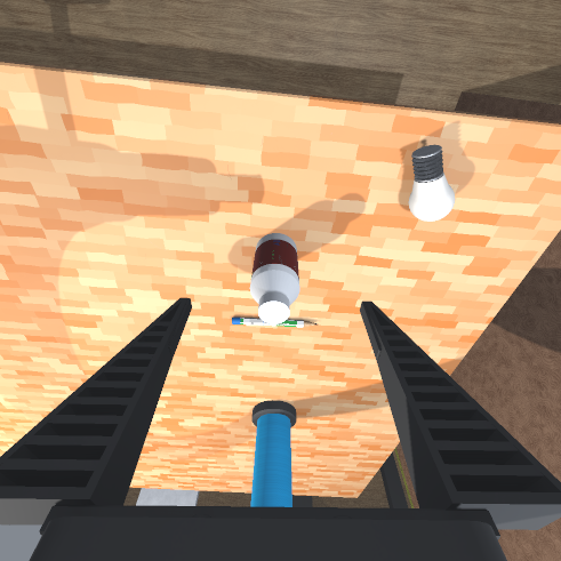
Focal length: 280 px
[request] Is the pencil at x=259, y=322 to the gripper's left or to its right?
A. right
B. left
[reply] B. left
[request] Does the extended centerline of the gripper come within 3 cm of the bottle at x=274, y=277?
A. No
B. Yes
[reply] A. No
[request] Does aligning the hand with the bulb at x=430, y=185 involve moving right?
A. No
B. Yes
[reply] B. Yes
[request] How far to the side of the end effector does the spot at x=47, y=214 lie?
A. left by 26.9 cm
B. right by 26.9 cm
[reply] A. left by 26.9 cm
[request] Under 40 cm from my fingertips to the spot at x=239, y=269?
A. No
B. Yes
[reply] B. Yes
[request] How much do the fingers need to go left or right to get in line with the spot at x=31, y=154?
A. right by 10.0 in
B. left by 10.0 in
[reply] B. left by 10.0 in
